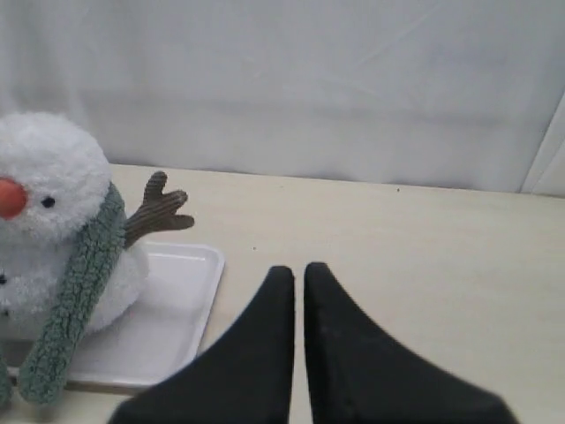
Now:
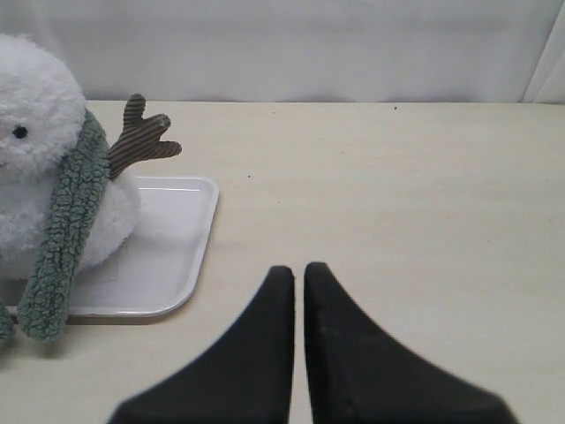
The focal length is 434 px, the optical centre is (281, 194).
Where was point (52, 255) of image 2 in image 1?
[61, 321]
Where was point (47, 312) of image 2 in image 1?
[48, 377]
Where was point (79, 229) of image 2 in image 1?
[89, 295]
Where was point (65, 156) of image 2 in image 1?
[86, 226]
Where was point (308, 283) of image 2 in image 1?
on the gripper
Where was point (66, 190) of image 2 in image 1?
[83, 257]
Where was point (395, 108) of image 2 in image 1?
[397, 190]
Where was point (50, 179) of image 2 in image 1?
[68, 246]
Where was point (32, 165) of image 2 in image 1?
[54, 233]
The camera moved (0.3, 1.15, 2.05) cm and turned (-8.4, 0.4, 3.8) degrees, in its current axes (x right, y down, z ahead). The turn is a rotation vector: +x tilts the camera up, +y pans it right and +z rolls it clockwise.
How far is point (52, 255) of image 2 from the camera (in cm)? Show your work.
Match in image 1: (61, 321)
Lens distortion: small
With the camera's turn undone = (61, 321) rotated by (8.4, -0.4, -3.8) degrees = (71, 268)
Shift in x = 71 - 52 = 19 px
Pixels from centre = 71 - 281 = -210 px
Depth = (focal length * move right - pixels from centre * move ahead) / shift = (434 * 0.3 - (-210) * 2.05) / 19 = (130.2 - (-430.5)) / 19 = 560.7 / 19 = 29.5 cm
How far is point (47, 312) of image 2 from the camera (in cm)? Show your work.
Match in image 1: (48, 377)
Lens distortion: small
With the camera's turn undone = (48, 377) rotated by (8.4, -0.4, -3.8) degrees = (66, 321)
Shift in x = 66 - 47 = 19 px
Pixels from centre = 66 - 281 = -215 px
Depth = (focal length * move right - pixels from centre * move ahead) / shift = (434 * 0.3 - (-215) * 2.05) / 19 = (130.2 - (-440.75)) / 19 = 570.95 / 19 = 30.1 cm
